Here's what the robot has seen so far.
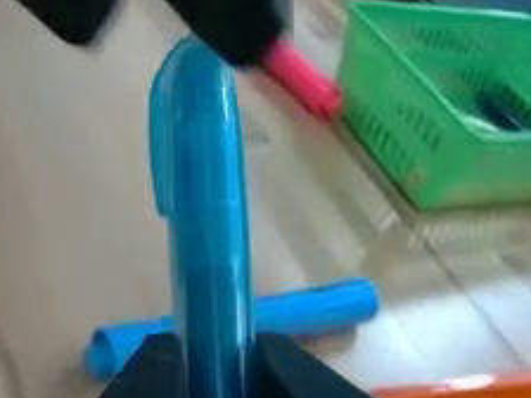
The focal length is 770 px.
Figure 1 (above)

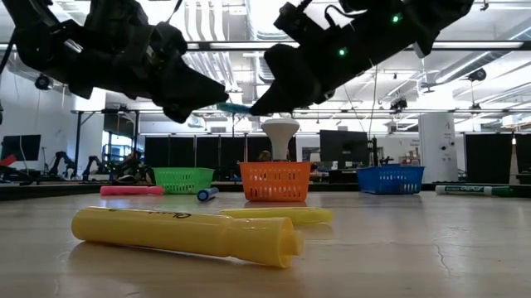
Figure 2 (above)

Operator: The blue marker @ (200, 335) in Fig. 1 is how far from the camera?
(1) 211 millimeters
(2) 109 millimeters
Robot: 2
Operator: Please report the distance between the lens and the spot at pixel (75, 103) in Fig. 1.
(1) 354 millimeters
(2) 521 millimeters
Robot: 1
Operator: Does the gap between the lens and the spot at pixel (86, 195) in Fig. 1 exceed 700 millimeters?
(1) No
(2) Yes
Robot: 1
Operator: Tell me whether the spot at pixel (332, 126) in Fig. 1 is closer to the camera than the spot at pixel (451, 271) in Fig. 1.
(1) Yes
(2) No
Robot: 2
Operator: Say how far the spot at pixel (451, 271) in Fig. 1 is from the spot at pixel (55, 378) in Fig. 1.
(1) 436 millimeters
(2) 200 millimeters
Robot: 2
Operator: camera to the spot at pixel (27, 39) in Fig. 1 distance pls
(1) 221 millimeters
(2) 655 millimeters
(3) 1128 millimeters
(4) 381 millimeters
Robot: 4
